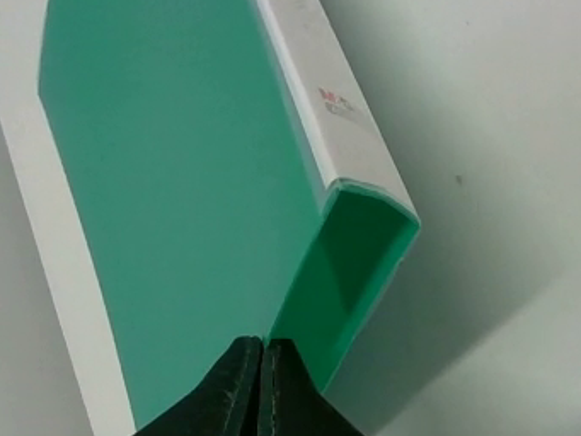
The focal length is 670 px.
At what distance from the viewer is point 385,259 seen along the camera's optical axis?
0.485 feet

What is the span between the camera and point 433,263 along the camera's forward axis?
19.8cm

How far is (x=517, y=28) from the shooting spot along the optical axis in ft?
0.589

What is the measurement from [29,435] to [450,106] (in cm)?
40.7

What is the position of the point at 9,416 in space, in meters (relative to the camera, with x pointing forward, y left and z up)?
(0.469, 0.204, -0.144)

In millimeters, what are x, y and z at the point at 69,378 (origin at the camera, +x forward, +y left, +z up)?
(510, 173, -126)

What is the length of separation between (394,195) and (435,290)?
0.065m

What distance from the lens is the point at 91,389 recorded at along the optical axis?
377 millimetres

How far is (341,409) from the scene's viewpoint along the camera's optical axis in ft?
0.739

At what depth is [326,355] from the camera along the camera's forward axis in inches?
6.47

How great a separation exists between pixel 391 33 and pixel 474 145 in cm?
4.8

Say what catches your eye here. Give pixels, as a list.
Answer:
- green folder (183, 169)

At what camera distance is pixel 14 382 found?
0.488 metres

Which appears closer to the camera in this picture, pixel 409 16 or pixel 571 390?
pixel 571 390

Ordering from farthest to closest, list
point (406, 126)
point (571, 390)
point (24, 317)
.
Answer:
point (24, 317) > point (406, 126) > point (571, 390)

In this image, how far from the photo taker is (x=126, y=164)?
0.291 m

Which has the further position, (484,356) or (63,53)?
(63,53)

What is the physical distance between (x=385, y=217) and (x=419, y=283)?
66mm
